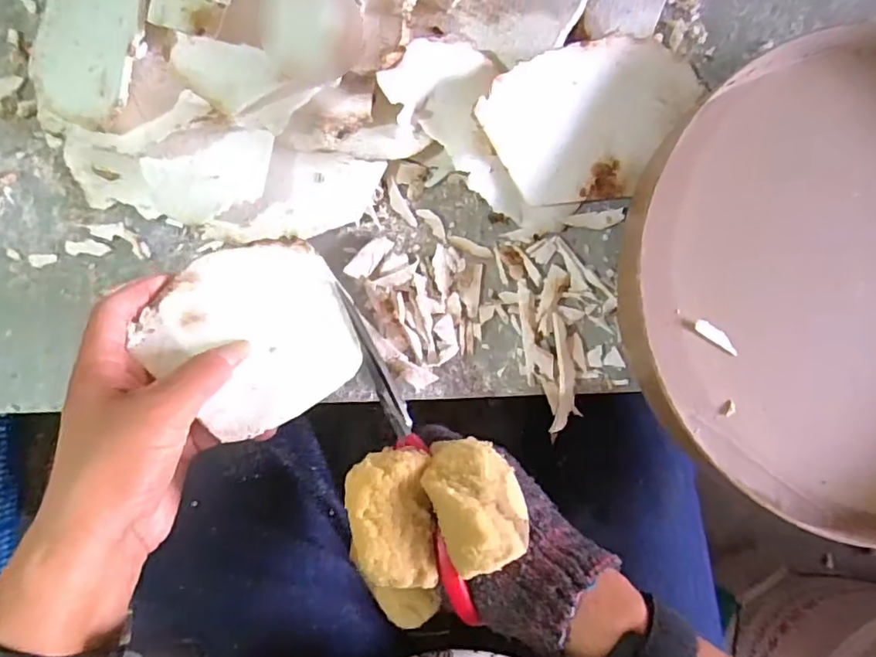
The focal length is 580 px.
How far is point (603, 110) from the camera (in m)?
0.359
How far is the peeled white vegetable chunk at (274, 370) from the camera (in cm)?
31.6
